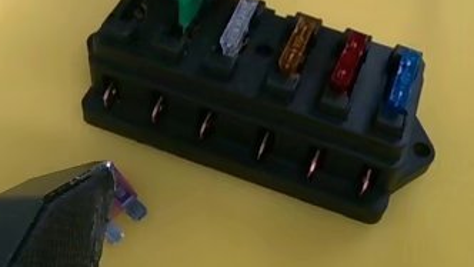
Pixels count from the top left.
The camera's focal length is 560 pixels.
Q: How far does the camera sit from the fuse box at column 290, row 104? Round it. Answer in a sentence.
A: Looking through the camera, the fuse box at column 290, row 104 is about 16 cm away.
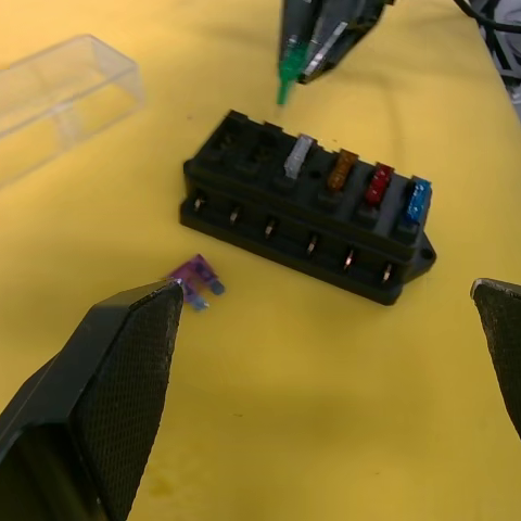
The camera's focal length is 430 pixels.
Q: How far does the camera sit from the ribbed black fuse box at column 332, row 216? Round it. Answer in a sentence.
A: Looking through the camera, the ribbed black fuse box at column 332, row 216 is about 16 cm away.
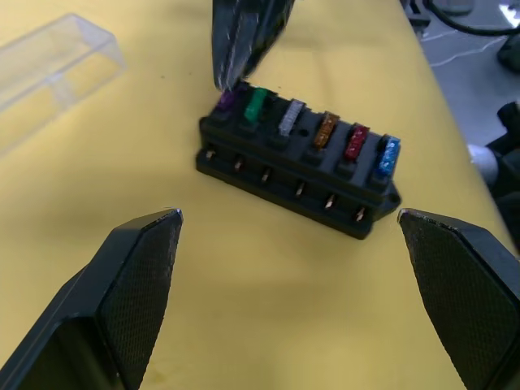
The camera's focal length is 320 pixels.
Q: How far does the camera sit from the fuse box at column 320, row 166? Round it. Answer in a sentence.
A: Looking through the camera, the fuse box at column 320, row 166 is about 15 cm away.
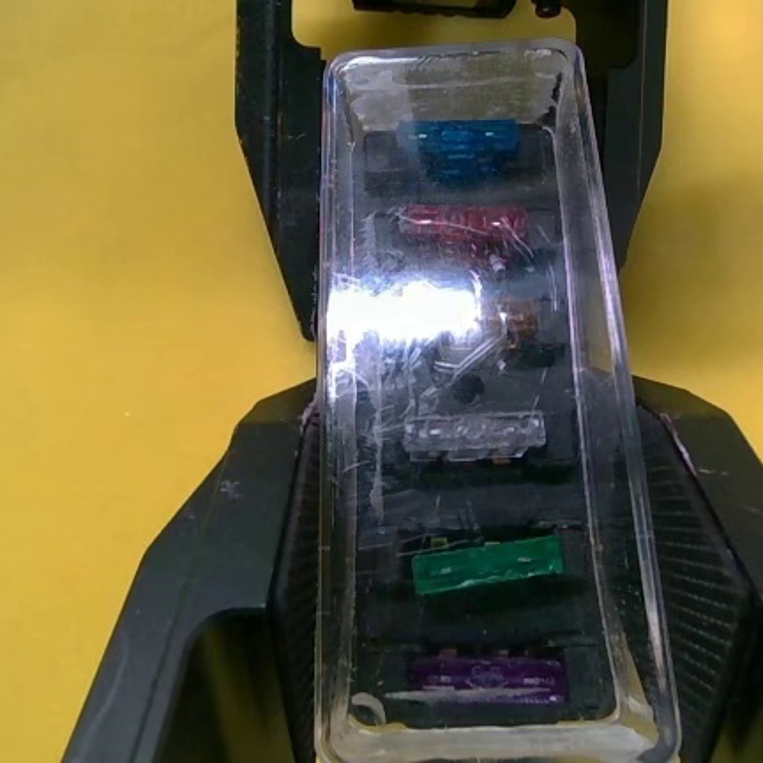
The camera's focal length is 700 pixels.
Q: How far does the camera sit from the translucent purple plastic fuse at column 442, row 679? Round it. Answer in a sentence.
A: Looking through the camera, the translucent purple plastic fuse at column 442, row 679 is about 8 cm away.
